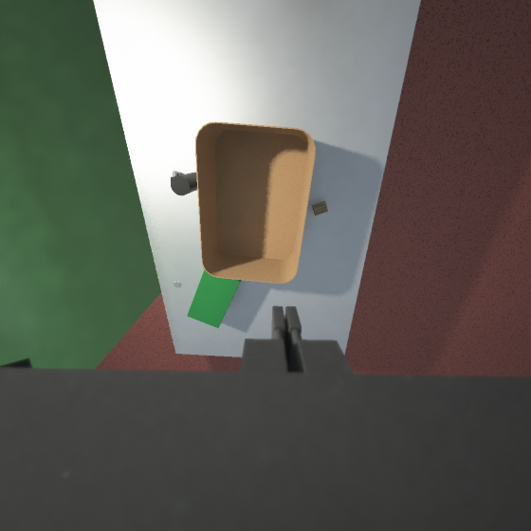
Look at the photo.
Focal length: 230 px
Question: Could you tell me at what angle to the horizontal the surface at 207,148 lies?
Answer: 90°

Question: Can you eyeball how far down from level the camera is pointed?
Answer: 64°

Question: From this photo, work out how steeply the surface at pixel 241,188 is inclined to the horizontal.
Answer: 0°

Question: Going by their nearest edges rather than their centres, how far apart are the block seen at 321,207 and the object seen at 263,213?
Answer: 0.023 m

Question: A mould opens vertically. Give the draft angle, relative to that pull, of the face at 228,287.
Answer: 90°

